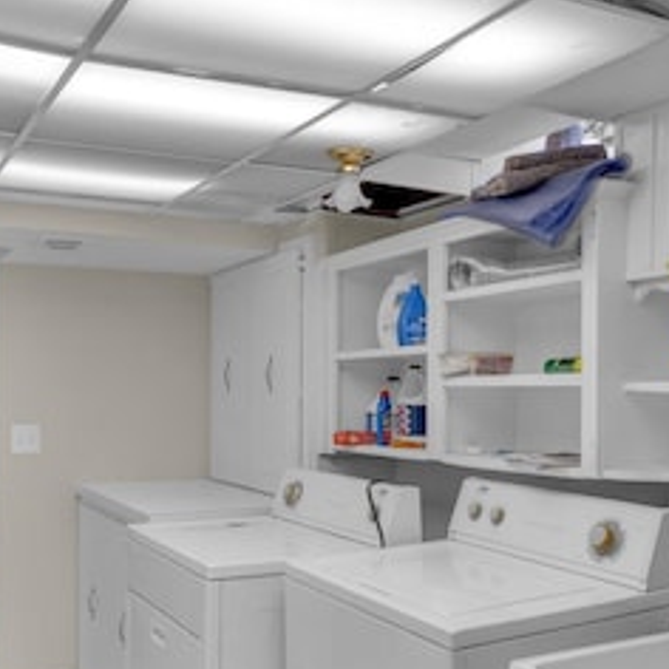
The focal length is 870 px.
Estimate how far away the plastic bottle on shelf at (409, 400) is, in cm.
294.9
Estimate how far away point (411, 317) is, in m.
2.92
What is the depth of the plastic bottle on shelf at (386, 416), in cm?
316.0
